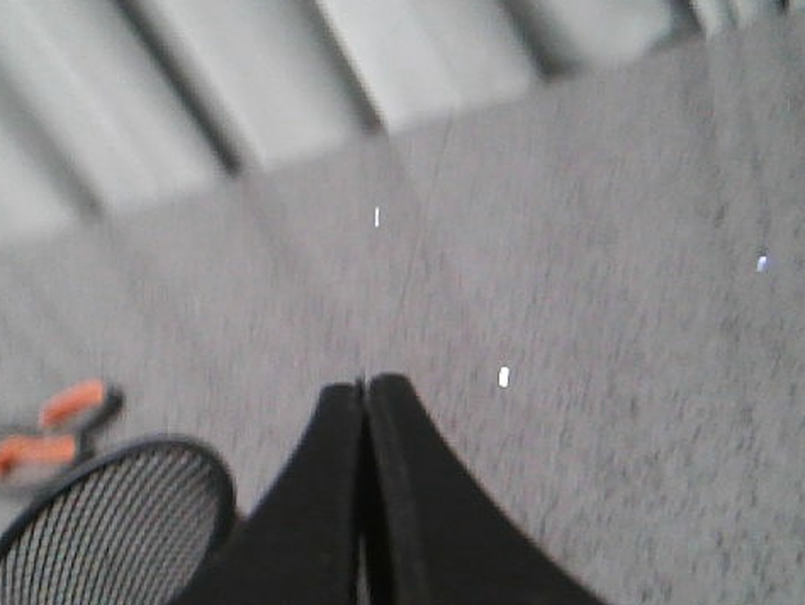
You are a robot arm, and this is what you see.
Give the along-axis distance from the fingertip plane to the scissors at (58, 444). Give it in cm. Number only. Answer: 30.2
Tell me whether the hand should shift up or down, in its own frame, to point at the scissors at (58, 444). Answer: down
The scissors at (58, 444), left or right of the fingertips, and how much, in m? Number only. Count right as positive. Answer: -0.172
